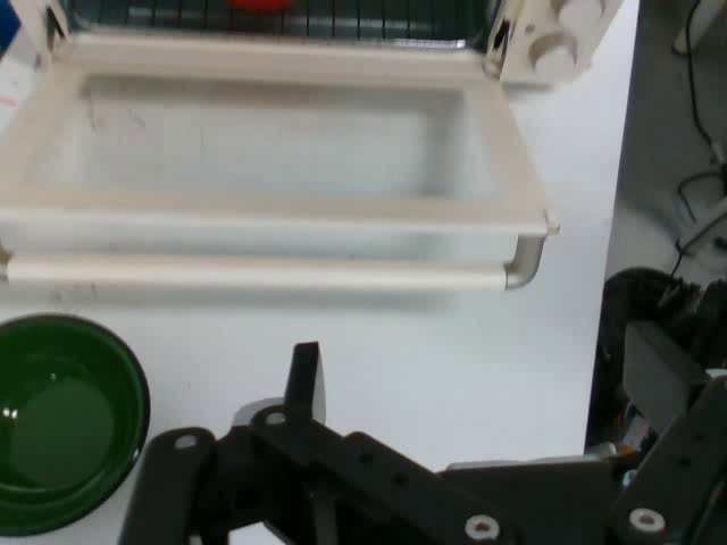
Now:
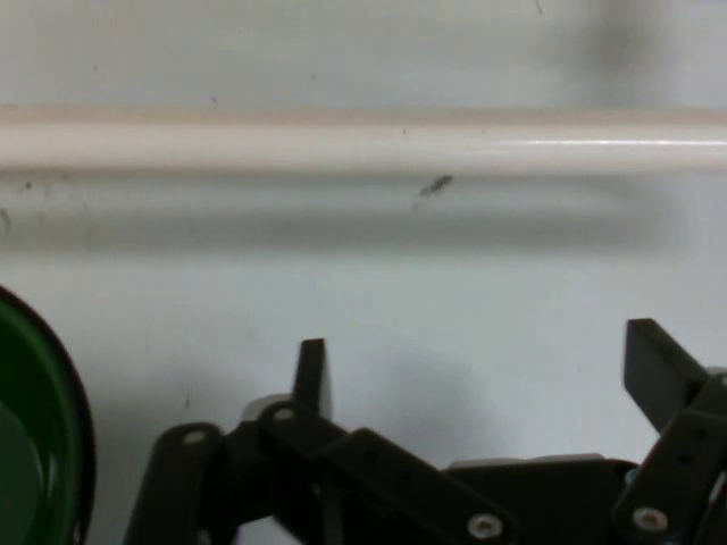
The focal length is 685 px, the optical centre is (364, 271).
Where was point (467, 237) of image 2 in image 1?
[347, 314]
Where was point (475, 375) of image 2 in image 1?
[345, 384]
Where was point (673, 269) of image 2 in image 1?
[449, 334]
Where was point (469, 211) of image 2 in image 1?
[349, 301]
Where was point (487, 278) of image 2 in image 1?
[356, 336]
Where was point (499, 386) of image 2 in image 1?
[357, 390]
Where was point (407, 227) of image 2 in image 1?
[316, 308]
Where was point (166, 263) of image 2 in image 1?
[192, 323]
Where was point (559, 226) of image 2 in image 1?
[394, 310]
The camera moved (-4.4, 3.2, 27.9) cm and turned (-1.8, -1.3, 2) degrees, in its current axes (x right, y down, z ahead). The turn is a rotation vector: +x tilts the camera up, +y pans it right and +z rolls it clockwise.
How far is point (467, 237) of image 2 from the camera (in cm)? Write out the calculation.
In image 1: (347, 314)
Lens distortion: small
With the camera's turn undone = (347, 314) rotated by (1.8, 1.3, -2) degrees = (364, 293)
Parallax in x = 364 - 467 = -103 px
Pixels from centre = 364 - 364 = 0 px
Depth = (focal length * move right - pixels from centre * move ahead) / parallax = (685 * (-4.4) - 0 * 27.9) / (-103) = (-3014 - 0) / (-103) = -3014 / (-103) = 29.3 cm
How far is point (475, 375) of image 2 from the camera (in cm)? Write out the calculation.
In image 1: (345, 384)
Lens distortion: small
With the camera's turn undone = (345, 384) rotated by (1.8, 1.3, -2) degrees = (364, 362)
Parallax in x = 364 - 475 = -111 px
Pixels from centre = 364 - 364 = 0 px
Depth = (focal length * move right - pixels from centre * move ahead) / parallax = (685 * (-4.4) - 0 * 27.9) / (-111) = (-3014 - 0) / (-111) = -3014 / (-111) = 27.2 cm
